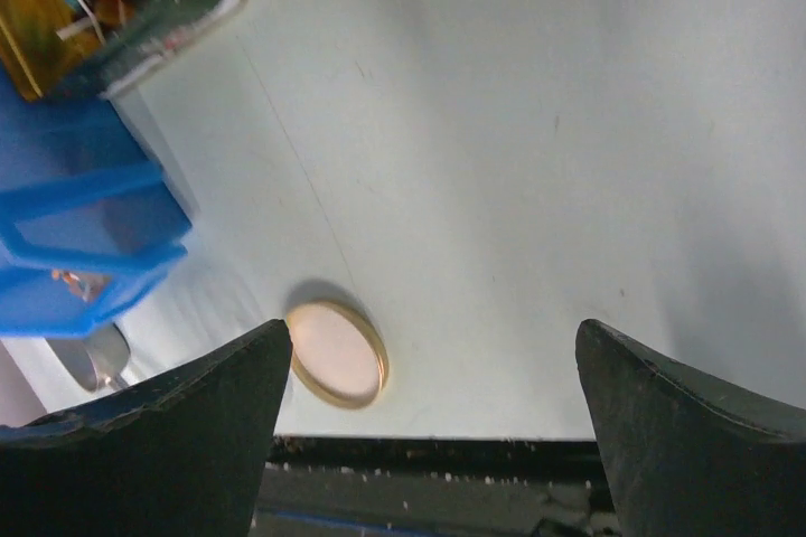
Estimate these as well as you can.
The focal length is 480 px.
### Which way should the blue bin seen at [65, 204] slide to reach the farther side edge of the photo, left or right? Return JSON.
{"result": "right"}

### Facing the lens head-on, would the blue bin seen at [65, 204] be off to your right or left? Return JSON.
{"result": "right"}

